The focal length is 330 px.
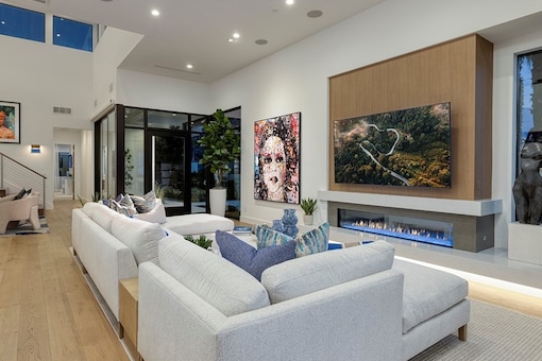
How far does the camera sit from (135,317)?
2.06 m

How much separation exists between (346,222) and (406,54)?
266 cm

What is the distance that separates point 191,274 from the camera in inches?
64.8

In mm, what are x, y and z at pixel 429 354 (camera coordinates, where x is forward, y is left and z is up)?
(2304, -1068, -1172)

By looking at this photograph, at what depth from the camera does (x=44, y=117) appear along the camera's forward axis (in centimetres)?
998

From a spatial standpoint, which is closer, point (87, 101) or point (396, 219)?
point (396, 219)

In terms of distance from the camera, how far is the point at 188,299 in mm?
1457

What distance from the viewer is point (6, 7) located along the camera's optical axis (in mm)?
9444

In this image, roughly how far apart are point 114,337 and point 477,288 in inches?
139

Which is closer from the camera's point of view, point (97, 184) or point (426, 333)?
point (426, 333)

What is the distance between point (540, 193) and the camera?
3.59m

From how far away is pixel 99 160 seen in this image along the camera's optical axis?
33.4ft

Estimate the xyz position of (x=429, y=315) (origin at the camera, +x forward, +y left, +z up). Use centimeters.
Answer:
(215, -100, -85)

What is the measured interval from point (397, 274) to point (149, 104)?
293 inches

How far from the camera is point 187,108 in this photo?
8.50 metres

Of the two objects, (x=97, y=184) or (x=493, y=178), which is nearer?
(x=493, y=178)

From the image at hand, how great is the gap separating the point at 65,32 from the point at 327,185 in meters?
10.1

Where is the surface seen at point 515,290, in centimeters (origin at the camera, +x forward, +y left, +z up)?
(349, -248, -111)

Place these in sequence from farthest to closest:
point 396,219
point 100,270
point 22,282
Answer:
1. point 396,219
2. point 22,282
3. point 100,270

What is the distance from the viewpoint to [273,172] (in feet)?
22.4

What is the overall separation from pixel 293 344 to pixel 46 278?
11.3ft

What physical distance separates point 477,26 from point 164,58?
566 centimetres

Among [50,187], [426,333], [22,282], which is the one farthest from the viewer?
[50,187]
